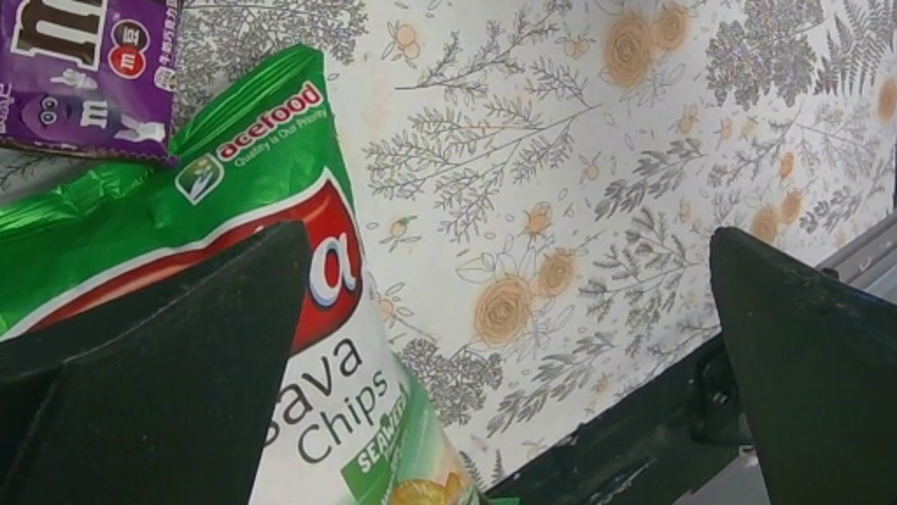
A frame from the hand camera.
**Question:** Are my finger tips less than 300mm off from the chips bag seen at (365,488)? Write 1 for yes and 0 for no.
**Answer:** 1

**Question:** how much left or right till im lined up with the stray packet seen at (74,76)
**Answer:** 138mm left

**Question:** How far must the jaws travel forward to reach the level of the stray packet seen at (74,76)?
**Answer:** 75mm

